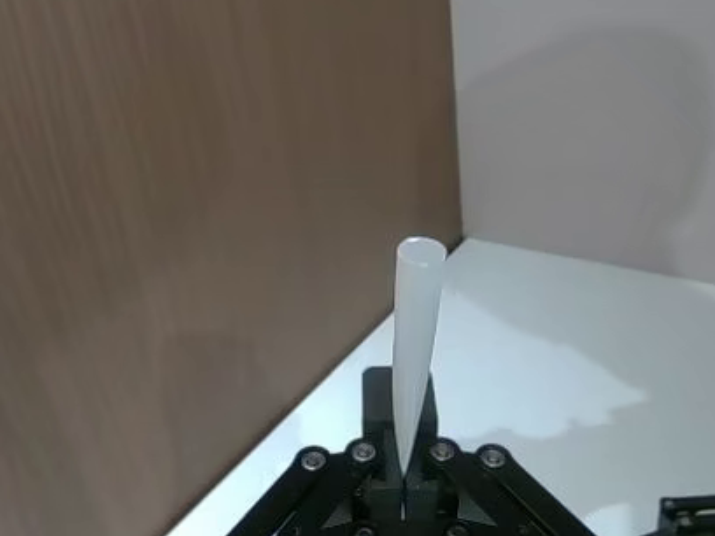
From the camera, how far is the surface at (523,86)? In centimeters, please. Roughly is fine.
Around 72 cm.
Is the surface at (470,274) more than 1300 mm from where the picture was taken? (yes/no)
No.
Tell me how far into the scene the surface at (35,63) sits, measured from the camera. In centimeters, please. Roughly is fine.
Around 37 cm.
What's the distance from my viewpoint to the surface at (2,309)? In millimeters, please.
Around 381 mm.
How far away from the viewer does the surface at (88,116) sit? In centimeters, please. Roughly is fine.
Around 40 cm.
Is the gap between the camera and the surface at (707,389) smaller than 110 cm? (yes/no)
Yes.
